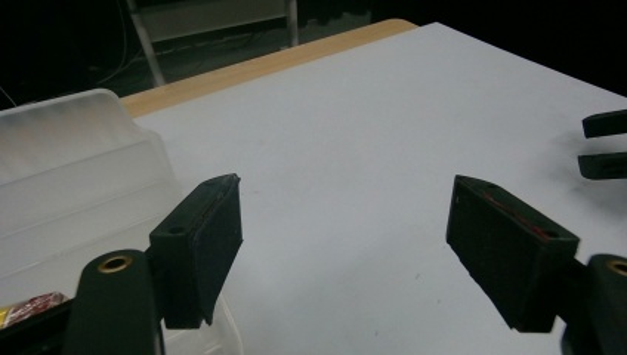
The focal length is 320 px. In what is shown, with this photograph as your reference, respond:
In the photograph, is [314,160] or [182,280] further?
[314,160]

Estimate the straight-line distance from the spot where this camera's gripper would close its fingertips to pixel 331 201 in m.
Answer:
0.175

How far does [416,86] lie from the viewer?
42.1cm

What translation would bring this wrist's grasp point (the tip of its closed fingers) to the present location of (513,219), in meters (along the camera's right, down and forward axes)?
(0.037, 0.002, -0.039)

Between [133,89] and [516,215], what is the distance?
178.6cm

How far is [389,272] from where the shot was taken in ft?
0.793

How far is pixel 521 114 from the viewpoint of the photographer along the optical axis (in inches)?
14.89

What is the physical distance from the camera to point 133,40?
1516 millimetres

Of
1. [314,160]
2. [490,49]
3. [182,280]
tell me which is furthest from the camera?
[490,49]

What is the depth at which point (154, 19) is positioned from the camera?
132.5 centimetres

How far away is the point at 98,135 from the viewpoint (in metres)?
0.258

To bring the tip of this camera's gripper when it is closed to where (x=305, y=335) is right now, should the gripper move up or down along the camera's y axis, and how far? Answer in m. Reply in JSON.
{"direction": "down", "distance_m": 0.096}

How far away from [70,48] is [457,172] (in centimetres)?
148.6

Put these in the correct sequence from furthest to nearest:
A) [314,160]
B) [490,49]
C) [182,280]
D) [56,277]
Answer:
[490,49], [314,160], [56,277], [182,280]

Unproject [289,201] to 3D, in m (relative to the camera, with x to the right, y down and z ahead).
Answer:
(-0.022, 0.021, 0.288)

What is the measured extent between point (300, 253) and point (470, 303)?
12.8 cm

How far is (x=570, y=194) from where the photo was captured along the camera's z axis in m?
0.294

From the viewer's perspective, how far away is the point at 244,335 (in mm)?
212

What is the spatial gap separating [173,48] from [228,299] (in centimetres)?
187.7

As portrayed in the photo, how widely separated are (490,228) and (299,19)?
2241 mm

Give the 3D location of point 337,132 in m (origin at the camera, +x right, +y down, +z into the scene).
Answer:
(0.027, -0.050, 0.355)

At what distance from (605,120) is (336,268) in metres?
0.303

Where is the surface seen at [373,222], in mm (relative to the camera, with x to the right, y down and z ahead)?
(51, 38, 273)

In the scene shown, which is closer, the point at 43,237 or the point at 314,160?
the point at 43,237

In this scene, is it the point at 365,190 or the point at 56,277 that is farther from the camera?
the point at 365,190

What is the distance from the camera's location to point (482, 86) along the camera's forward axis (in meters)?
0.421

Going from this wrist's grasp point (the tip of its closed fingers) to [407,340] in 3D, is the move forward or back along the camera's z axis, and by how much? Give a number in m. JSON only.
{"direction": "forward", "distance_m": 0.096}
